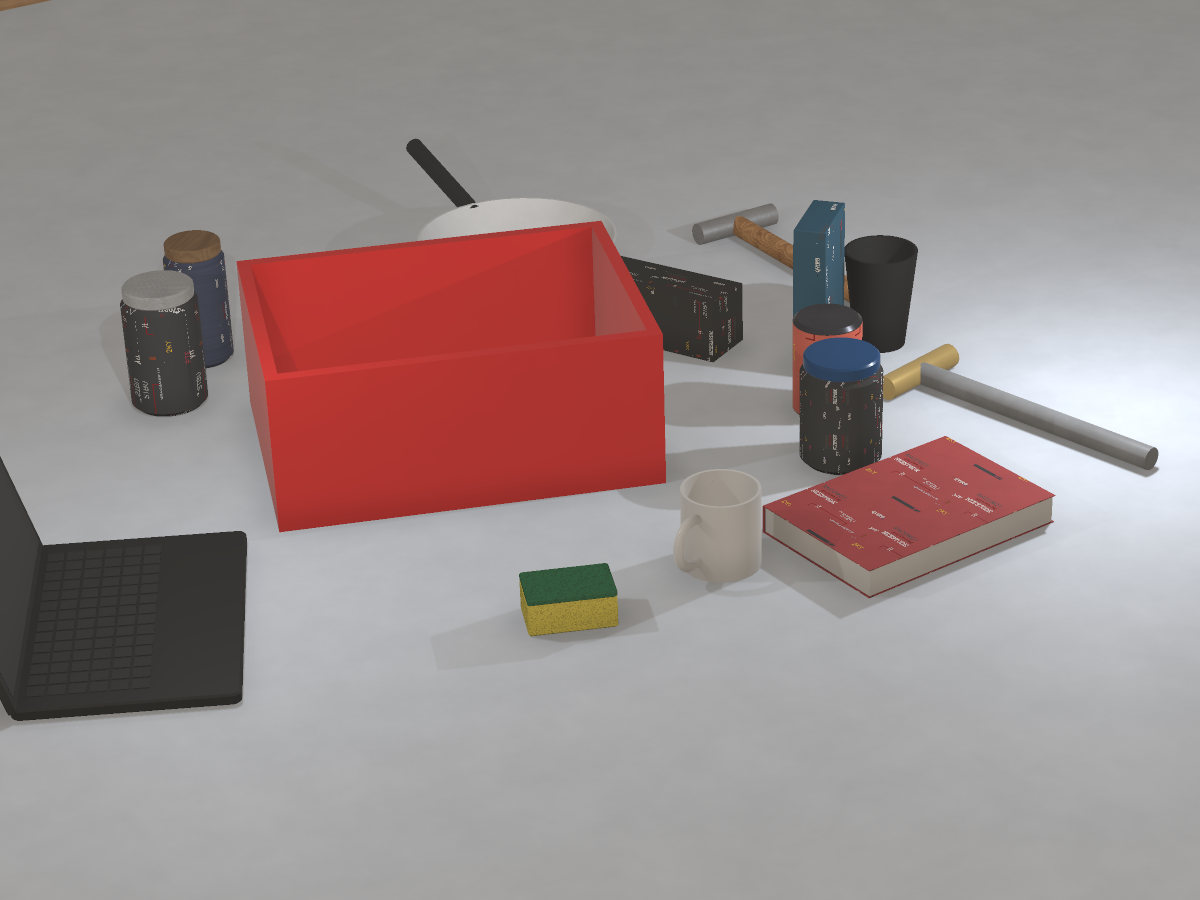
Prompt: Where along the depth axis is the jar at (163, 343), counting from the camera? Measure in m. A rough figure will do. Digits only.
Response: 3.0

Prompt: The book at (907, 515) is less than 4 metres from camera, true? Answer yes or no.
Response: yes

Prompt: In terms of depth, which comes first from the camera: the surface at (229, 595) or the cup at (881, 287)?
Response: surface at (229, 595)

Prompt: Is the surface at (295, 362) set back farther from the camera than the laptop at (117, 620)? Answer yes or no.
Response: yes

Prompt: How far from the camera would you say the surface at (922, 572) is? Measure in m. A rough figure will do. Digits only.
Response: 2.7

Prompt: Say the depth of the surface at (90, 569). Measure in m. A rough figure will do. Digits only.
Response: 2.8

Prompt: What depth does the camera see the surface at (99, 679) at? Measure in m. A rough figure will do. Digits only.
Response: 2.6

